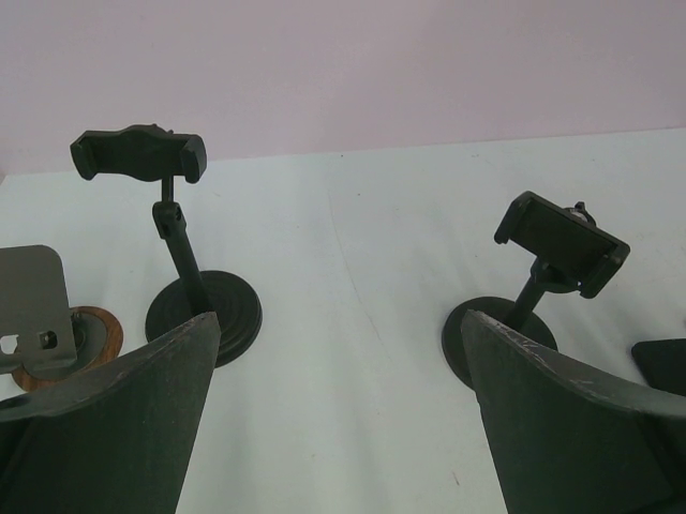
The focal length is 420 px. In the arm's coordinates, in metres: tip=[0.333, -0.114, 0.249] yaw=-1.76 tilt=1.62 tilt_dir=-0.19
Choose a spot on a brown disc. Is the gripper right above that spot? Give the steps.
Brown disc: pixel (103, 333)
Going straight down, the gripper lands at: (332, 490)
Error right in the picture ≈ -0.224 m
Error up in the picture ≈ 0.131 m
Picture right, in the arm's axes = (cos(yaw), sin(yaw)) = (cos(-1.76), sin(-1.76)) = (-0.188, -0.982)
Picture up, in the arm's axes = (-sin(yaw), cos(yaw)) = (0.982, -0.188)
Move = error right · picture right + error up · picture up = -0.224 · (-0.188, -0.982) + 0.131 · (0.982, -0.188) = (0.171, 0.195) m
Goal = tip + move = (0.333, -0.114) + (0.171, 0.195) = (0.504, 0.081) m
Length of the move = √(0.171² + 0.195²) = 0.259 m
Lined up (within 0.02 m)? 0.259 ≥ 0.02, so no
